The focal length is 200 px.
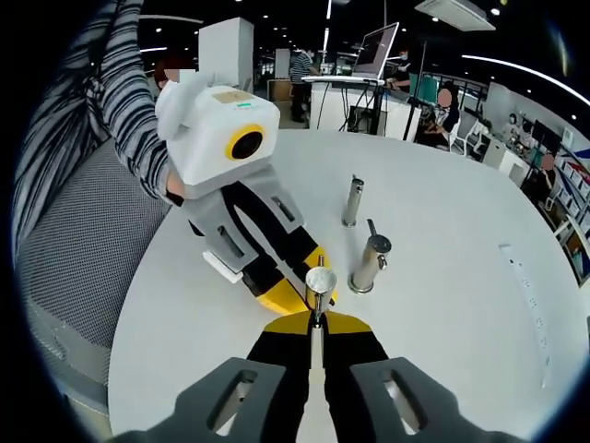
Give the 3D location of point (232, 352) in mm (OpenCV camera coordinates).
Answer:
(-64, 107, 132)

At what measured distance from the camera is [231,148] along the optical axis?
101 millimetres

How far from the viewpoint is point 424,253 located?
217 millimetres

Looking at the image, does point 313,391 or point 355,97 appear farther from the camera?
point 355,97

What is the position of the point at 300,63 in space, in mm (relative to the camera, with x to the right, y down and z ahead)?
(-114, -2896, 2568)

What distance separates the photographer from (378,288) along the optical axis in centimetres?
18.4

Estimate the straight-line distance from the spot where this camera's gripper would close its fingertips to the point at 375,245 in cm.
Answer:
6.9

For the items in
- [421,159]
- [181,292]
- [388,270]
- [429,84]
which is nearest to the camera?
[181,292]

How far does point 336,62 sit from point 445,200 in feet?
15.48

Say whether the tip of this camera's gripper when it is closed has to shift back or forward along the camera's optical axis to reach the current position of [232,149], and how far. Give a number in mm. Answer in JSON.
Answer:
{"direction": "back", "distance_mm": 23}

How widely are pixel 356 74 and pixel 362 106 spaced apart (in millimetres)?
1252

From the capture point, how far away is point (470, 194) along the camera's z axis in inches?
13.48

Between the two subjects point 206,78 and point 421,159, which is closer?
point 206,78

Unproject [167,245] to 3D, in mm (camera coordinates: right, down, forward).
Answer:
(-183, 26, 206)

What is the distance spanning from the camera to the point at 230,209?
0.14m

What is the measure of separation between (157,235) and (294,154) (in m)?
0.30

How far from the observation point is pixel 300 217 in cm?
16.2

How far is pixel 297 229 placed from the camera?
15.6 centimetres

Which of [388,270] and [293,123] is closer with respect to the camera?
[388,270]

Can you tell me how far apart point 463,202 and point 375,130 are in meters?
0.59

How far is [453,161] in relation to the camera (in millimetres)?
479

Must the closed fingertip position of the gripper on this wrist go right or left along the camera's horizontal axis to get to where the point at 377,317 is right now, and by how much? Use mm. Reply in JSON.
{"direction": "right", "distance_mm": 62}

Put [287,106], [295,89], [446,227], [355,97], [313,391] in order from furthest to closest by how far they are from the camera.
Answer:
[287,106]
[295,89]
[355,97]
[446,227]
[313,391]

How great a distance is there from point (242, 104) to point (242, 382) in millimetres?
129

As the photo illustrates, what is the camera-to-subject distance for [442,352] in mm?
127

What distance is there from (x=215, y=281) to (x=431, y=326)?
0.747 feet

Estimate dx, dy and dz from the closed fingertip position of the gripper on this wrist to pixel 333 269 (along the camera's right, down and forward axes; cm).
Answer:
(2.3, -1.7, 7.4)
